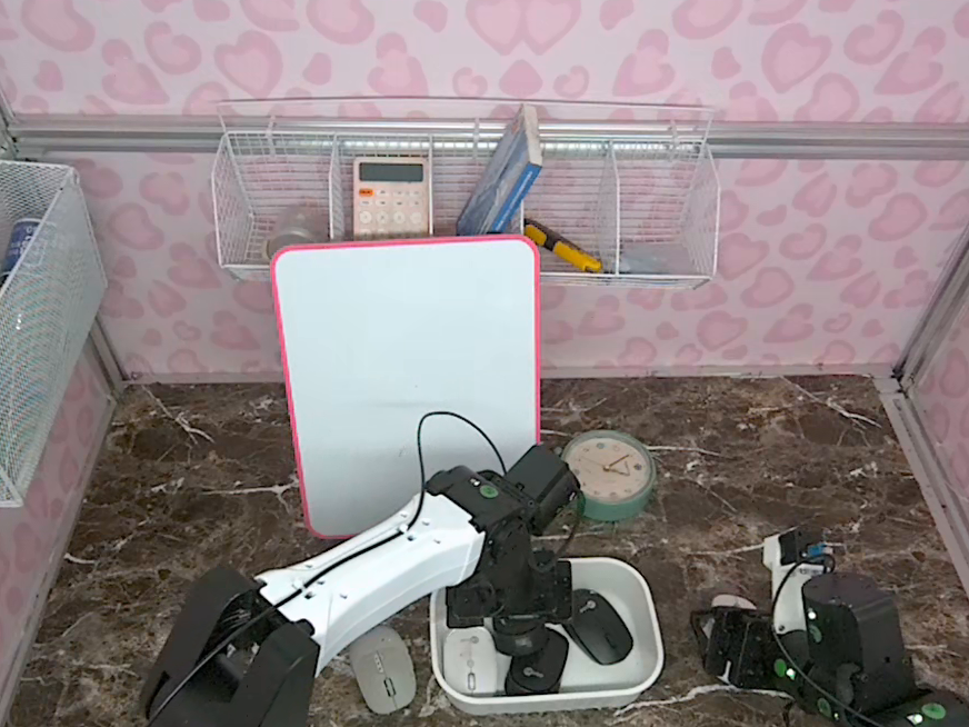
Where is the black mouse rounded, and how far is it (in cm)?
(596, 627), 94.8 cm
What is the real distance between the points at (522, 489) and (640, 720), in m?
0.342
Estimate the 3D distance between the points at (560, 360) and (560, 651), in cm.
49.0
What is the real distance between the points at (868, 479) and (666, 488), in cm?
27.3
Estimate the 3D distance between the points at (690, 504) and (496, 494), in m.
0.500
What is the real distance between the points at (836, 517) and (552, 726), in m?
0.470
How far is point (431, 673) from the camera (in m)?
0.876
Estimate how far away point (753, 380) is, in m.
1.232
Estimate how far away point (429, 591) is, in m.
0.616
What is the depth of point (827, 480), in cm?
111.1
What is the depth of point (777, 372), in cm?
125.2
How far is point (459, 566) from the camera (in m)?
0.629
